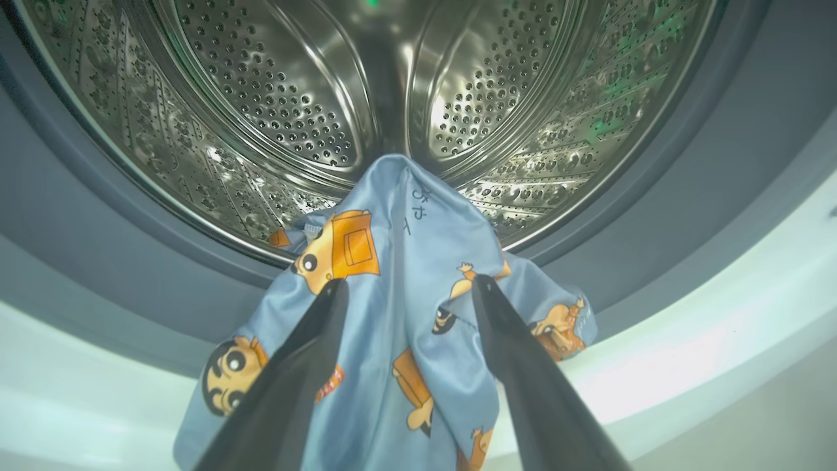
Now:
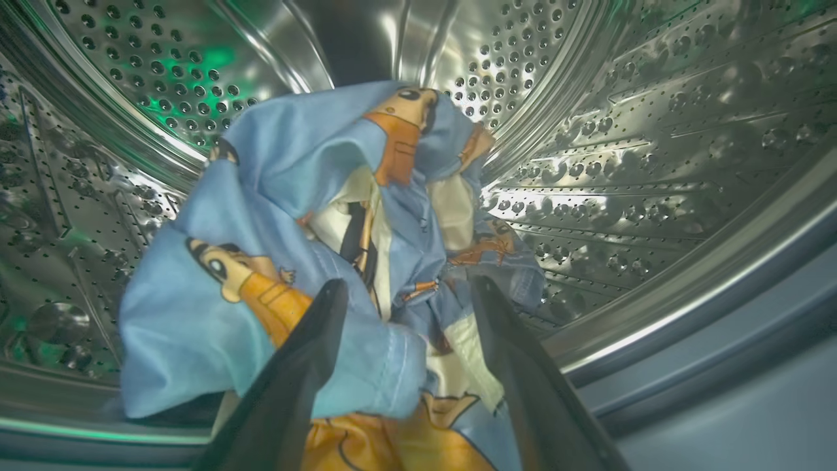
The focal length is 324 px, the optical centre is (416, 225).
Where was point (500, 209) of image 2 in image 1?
[483, 195]
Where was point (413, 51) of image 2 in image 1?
[424, 71]
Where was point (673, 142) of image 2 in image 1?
[601, 144]
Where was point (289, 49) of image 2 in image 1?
[337, 63]
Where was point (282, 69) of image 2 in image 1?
[331, 77]
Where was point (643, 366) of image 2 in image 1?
[533, 251]
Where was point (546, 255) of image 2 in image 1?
[510, 225]
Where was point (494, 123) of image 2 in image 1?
[485, 131]
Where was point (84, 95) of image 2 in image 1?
[189, 81]
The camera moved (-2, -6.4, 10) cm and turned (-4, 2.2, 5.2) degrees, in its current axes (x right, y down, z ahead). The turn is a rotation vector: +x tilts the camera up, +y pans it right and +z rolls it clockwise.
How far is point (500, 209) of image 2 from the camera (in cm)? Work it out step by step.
Match in image 1: (483, 195)
Lens distortion: small
Corrected for the turn = (483, 195) rotated by (4, -2.2, -5.2) degrees = (467, 167)
Shift in y = 167 - 209 = -42 px
Pixels from centre = 167 - 225 = -58 px
Depth = (focal length × move down - pixels from centre × move ahead) / shift = (324 × (-6.4) - (-58) × 10) / (-42) = (-2073.6 - (-580)) / (-42) = -1493.6 / (-42) = 35.6 cm
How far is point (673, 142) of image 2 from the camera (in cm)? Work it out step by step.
Match in image 1: (601, 144)
Lens distortion: small
Corrected for the turn = (601, 144) rotated by (4, -2.2, -5.2) degrees = (580, 105)
Shift in x = 580 - 673 = -93 px
Pixels from centre = 580 - 416 = 164 px
Depth = (focal length × move right - pixels from centre × move ahead) / shift = (324 × (-2) - 164 × 10) / (-93) = (-648 - 1640) / (-93) = -2288 / (-93) = 24.6 cm
